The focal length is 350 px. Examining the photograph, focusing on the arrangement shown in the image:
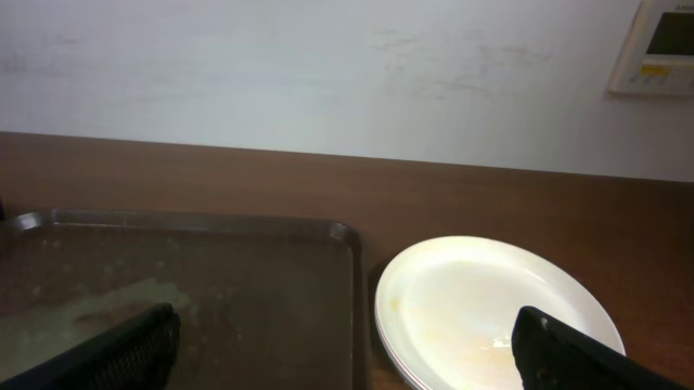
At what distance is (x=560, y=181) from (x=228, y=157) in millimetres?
557

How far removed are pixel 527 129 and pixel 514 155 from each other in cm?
4.8

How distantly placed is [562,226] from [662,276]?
109mm

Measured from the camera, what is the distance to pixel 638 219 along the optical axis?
0.48 m

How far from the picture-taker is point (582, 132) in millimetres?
576

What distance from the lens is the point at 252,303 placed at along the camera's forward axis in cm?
32.0

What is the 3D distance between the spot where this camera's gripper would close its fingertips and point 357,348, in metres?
0.21

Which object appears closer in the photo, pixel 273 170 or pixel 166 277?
pixel 166 277

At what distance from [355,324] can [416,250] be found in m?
0.10

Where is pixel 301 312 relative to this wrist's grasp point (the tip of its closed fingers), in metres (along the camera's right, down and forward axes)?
(-0.037, 0.071, 0.218)

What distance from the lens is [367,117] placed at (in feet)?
1.97

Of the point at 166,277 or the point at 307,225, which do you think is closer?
the point at 166,277

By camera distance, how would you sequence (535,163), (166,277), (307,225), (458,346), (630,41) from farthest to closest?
(535,163), (630,41), (307,225), (166,277), (458,346)

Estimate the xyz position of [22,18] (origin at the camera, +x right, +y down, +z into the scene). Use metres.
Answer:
(-0.530, -0.288, 0.577)

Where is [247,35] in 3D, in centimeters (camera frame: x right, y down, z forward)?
(-15.3, -25.2, 55.6)

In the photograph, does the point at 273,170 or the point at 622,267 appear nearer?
the point at 622,267

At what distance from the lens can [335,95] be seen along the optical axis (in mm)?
589

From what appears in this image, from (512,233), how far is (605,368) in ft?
1.35

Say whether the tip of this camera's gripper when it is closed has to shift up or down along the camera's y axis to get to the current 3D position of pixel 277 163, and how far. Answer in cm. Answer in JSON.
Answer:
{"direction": "up", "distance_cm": 8.7}

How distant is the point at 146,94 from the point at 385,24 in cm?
42.8

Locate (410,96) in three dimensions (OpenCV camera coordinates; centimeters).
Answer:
(10.9, -15.9, 57.7)

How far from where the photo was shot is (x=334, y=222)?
41.2 cm

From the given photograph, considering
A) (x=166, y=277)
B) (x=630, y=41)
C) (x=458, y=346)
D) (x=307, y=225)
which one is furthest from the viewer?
(x=630, y=41)

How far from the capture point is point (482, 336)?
0.968 feet

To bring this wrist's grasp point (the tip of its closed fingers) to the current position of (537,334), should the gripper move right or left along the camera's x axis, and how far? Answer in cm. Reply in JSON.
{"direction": "right", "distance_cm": 4.6}

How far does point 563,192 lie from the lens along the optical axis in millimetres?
544

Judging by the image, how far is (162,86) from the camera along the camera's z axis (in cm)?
60.8
